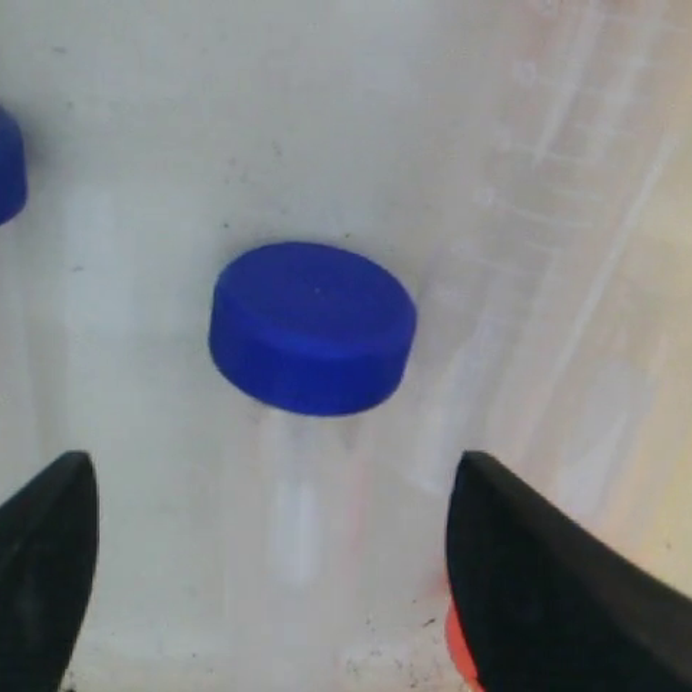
| the blue cap seen at <310, 320> breadth | 0.033 m |
| depth of the blue cap seen at <310, 320> | 0.112 m |
